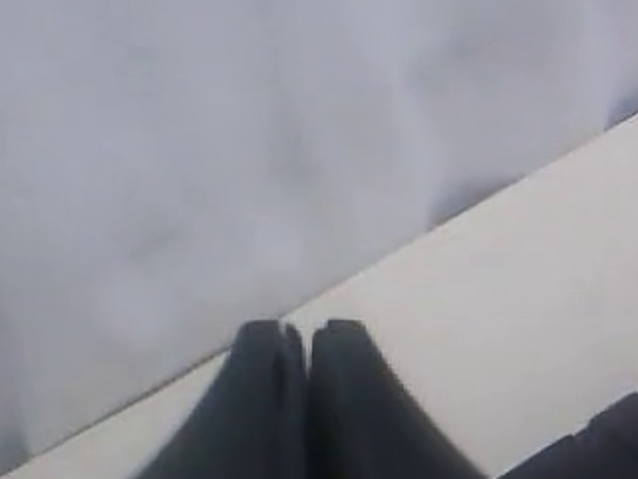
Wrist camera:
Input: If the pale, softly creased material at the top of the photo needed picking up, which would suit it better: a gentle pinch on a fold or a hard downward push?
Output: a gentle pinch on a fold
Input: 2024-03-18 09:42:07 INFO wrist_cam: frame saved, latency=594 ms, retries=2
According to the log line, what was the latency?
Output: 594 ms
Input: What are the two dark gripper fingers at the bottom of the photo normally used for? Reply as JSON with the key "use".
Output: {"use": "grasping objects"}
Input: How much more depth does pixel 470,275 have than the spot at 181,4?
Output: Approximately 13.0 centimeters
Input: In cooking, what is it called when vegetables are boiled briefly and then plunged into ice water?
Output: blanching
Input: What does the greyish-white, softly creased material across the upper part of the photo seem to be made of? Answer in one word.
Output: fabric
